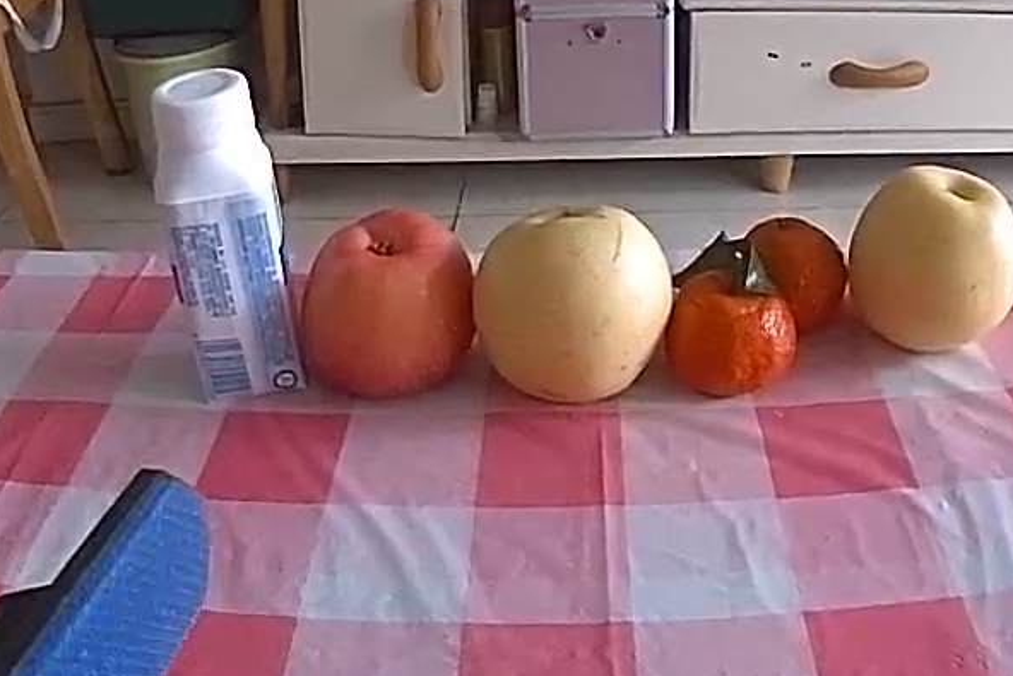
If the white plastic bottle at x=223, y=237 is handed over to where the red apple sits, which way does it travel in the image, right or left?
Right

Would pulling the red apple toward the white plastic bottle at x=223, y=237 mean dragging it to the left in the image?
Yes

